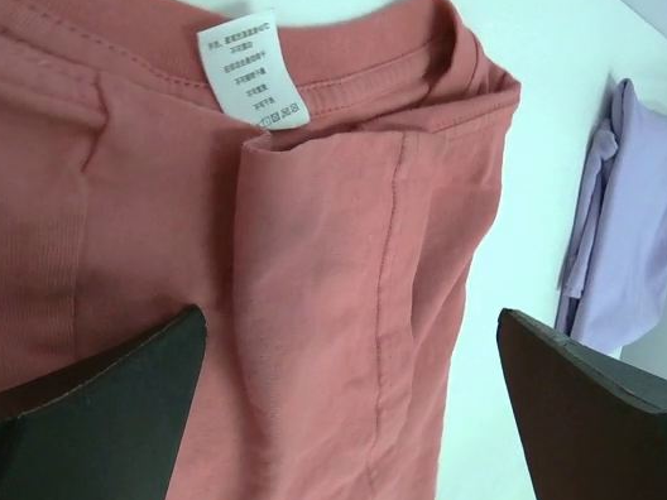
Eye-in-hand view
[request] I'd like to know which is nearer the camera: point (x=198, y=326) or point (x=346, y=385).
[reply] point (x=198, y=326)
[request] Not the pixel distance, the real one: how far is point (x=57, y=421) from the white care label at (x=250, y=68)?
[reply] 0.106 m
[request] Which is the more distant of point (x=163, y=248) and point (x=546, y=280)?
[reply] point (x=546, y=280)
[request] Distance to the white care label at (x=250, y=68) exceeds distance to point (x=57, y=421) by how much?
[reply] 0.068 m
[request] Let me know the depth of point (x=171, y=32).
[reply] 0.131 m
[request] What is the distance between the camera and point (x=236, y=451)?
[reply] 0.172 m
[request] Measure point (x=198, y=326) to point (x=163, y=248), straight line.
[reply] 0.024 m
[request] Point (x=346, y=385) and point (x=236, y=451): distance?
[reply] 0.054 m
